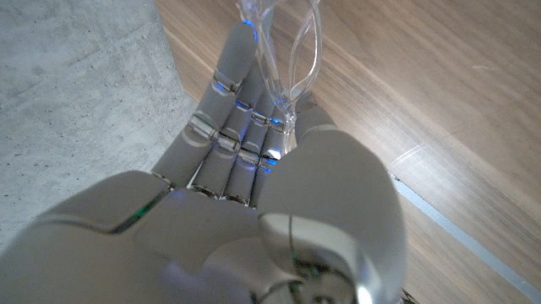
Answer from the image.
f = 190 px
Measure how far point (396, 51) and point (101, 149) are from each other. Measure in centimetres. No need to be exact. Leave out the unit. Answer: 56
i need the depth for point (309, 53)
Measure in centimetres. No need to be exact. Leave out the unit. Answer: 19
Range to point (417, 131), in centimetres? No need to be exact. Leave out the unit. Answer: 18
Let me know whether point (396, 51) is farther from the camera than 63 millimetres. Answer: yes
